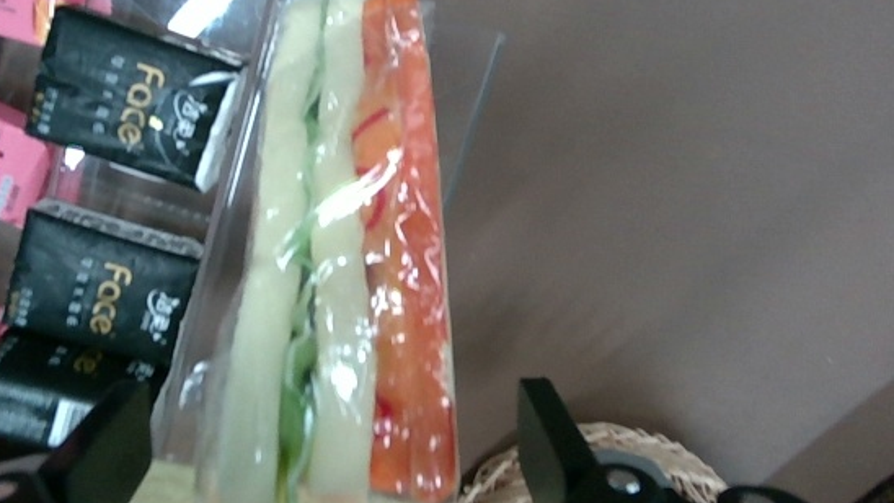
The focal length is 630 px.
From fingertips to the sandwich @ x=340, y=267, what's the distance? Measure in m.

0.031

